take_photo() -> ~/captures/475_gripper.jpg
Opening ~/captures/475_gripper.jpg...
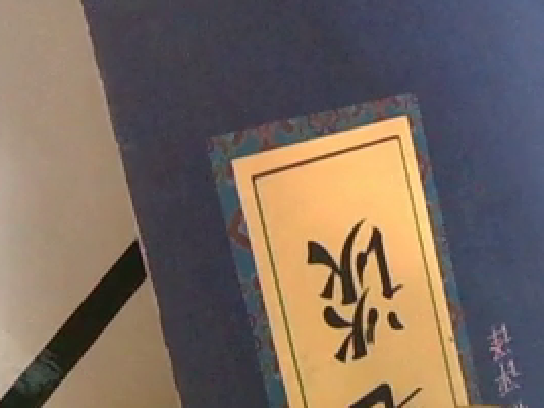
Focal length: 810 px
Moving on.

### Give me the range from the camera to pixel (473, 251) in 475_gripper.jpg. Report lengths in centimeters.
9.6 cm

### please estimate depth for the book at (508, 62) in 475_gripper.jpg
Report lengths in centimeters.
10.0 cm

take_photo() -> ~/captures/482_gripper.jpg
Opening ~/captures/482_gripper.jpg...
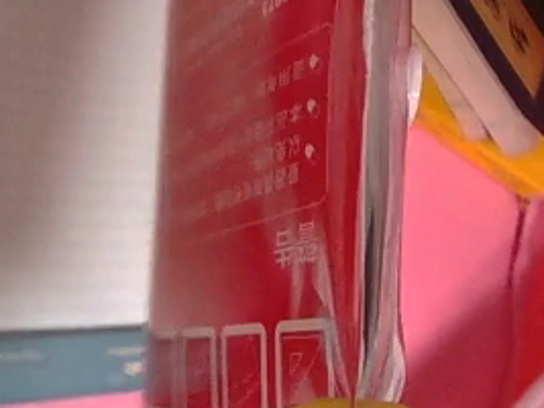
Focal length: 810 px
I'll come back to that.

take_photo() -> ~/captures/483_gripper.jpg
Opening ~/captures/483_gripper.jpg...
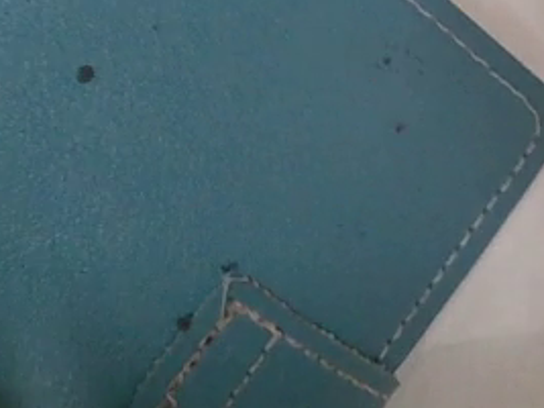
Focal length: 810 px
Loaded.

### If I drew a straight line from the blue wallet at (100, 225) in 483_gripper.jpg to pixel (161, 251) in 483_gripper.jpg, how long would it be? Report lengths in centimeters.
0.8 cm

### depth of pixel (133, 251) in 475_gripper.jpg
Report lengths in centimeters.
9.1 cm

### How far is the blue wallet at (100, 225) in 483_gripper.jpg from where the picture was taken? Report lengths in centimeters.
9.6 cm

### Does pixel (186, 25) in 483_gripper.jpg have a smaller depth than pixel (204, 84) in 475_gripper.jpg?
no

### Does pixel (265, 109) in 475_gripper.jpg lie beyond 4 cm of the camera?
yes

